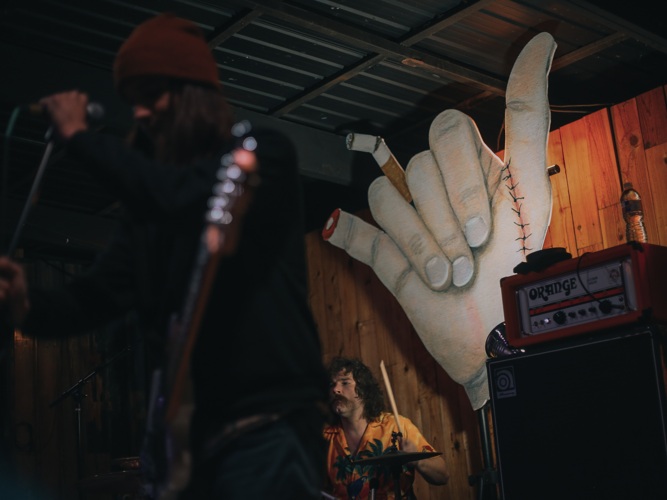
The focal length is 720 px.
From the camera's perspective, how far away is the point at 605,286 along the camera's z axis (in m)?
2.43

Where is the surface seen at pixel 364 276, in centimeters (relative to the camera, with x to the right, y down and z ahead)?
(20, 17, 458)

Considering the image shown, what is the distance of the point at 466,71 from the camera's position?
11.2 feet

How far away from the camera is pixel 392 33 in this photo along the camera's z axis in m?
3.21

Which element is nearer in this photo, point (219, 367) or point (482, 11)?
point (219, 367)

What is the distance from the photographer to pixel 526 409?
2555 mm

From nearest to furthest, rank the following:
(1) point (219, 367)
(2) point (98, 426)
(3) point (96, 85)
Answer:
1. (1) point (219, 367)
2. (3) point (96, 85)
3. (2) point (98, 426)

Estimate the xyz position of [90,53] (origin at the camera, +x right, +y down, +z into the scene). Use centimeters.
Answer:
(-109, -88, 322)

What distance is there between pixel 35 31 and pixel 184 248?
257 centimetres

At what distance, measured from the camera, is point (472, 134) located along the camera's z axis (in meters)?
3.46

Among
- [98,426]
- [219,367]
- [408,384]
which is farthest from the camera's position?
[98,426]

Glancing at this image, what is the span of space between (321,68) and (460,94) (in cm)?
75

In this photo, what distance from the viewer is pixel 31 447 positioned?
520cm

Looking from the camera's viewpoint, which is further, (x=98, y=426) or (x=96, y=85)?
(x=98, y=426)

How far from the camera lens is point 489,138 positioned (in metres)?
4.02

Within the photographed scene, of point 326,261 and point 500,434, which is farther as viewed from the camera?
point 326,261

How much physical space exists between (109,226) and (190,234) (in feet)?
14.6

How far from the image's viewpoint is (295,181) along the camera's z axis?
3.32 ft

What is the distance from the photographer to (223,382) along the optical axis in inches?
35.8

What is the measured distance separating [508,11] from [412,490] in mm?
2266

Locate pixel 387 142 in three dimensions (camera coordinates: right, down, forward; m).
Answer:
(0.31, -0.63, 4.20)

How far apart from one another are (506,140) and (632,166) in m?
0.62

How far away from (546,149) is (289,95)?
1339 mm
